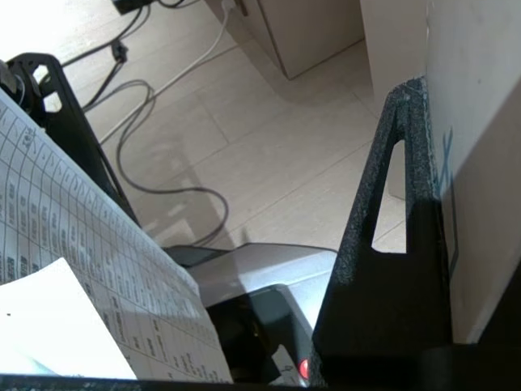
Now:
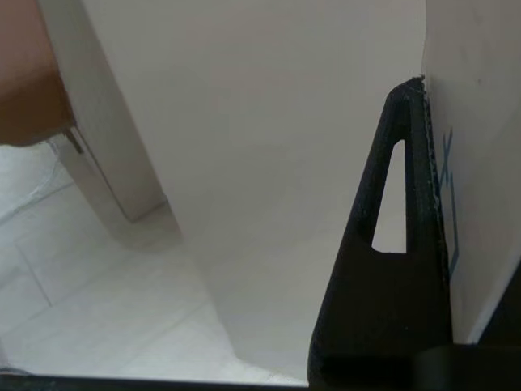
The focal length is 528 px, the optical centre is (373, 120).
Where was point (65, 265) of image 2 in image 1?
[238, 113]
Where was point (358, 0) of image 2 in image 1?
out of view
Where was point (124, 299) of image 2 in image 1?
[289, 142]
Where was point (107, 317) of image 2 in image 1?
[276, 155]
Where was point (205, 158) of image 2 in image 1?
out of view
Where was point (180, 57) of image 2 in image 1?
out of view
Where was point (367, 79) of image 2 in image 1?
out of view
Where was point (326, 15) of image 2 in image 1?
out of view
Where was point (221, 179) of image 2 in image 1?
out of view
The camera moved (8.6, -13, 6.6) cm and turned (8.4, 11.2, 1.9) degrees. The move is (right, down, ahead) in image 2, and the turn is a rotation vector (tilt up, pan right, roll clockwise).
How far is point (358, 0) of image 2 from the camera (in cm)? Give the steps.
Match in image 1: out of view, so can't triangulate
Estimated depth: about 30.5 cm
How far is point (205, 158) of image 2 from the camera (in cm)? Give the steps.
Match in image 1: out of view, so can't triangulate
Estimated depth: about 49.0 cm
